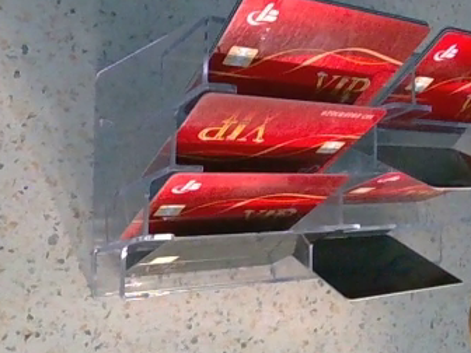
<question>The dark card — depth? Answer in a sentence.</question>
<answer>Along the camera's viewing axis, the dark card is 287 mm out.</answer>
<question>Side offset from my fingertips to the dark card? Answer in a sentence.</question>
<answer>For the fingers to line up with the dark card, the hand should shift 97 mm right.</answer>
